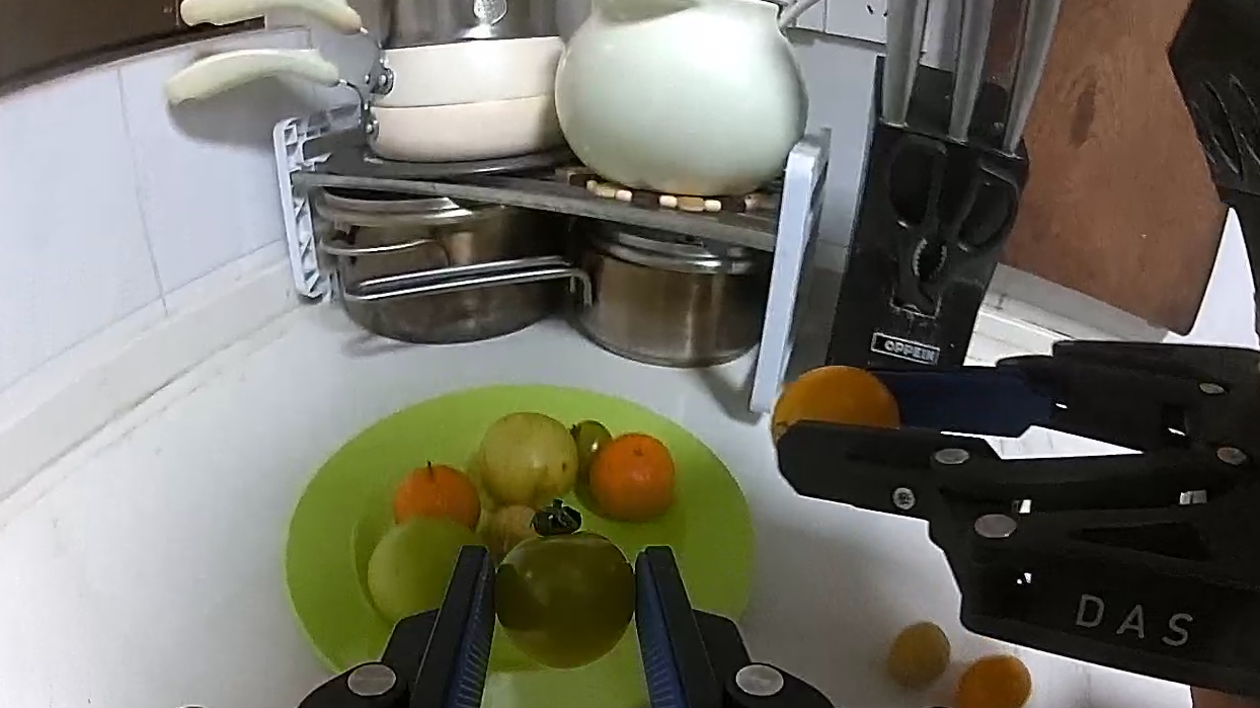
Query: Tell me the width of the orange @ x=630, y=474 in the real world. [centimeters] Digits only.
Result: 4.2
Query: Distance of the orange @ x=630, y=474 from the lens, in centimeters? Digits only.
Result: 29.2
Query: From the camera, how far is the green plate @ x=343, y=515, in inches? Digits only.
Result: 11.6
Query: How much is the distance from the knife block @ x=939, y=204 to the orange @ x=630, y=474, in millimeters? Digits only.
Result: 210
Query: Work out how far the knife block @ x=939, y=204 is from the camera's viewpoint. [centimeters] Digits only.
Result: 26.3
